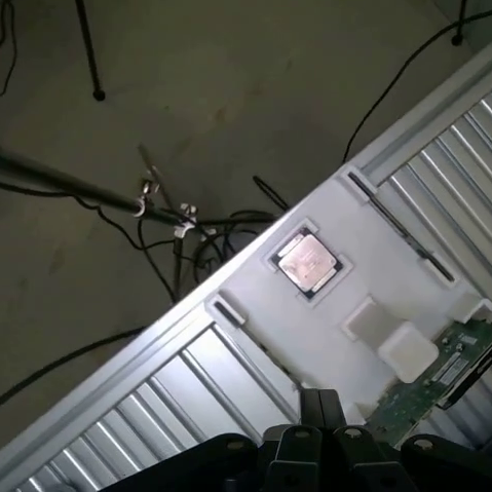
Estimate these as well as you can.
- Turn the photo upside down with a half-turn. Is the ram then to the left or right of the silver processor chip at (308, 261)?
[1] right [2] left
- [2] left
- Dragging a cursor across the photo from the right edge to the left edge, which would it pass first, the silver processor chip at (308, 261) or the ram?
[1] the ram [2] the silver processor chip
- [1] the ram
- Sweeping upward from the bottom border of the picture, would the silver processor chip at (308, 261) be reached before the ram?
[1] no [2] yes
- [1] no
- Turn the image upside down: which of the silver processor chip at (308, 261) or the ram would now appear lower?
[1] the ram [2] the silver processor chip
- [2] the silver processor chip
